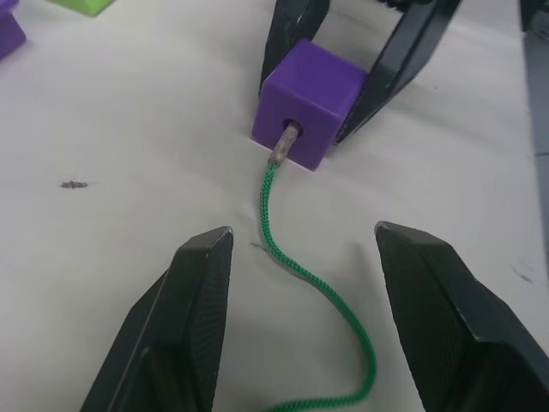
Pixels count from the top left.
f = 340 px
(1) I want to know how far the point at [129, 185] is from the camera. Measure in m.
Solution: 0.115 m
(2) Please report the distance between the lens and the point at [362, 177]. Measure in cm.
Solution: 13.6 cm
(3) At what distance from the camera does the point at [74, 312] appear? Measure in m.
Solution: 0.093 m
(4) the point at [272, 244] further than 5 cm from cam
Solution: yep
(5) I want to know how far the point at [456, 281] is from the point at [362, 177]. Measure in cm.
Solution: 7.5 cm
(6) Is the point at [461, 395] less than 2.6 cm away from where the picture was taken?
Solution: nope
